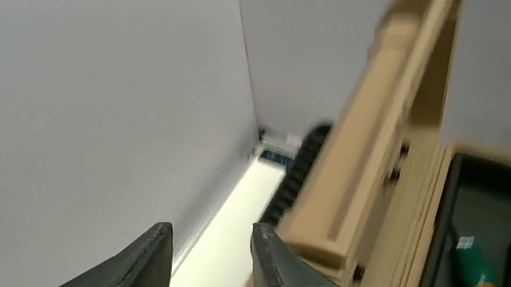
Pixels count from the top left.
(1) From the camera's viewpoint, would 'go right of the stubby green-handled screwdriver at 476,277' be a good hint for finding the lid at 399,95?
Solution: no
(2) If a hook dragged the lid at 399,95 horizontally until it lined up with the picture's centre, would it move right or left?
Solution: left
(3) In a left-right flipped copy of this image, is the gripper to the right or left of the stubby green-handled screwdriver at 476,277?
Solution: right
